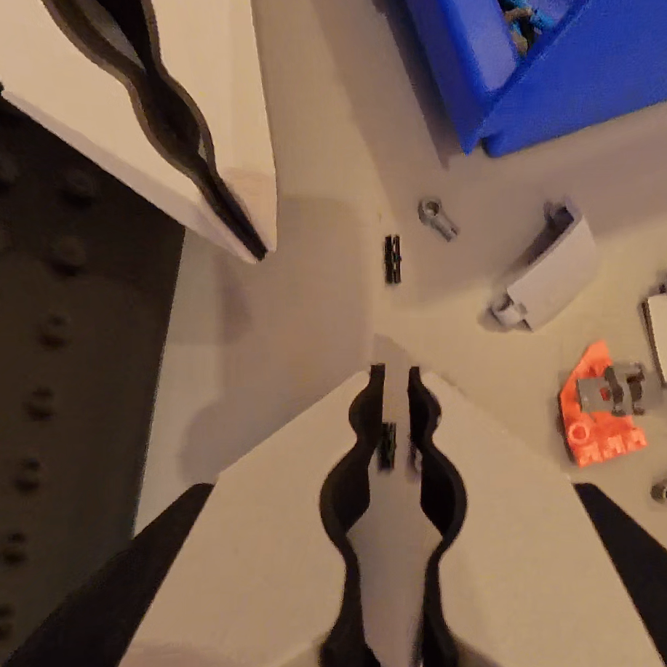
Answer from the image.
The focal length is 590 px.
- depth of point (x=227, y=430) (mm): 200
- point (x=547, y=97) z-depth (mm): 174
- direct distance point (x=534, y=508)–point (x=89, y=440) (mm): 143
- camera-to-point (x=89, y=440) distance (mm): 182
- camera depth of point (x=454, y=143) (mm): 220
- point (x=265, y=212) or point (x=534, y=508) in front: point (x=534, y=508)
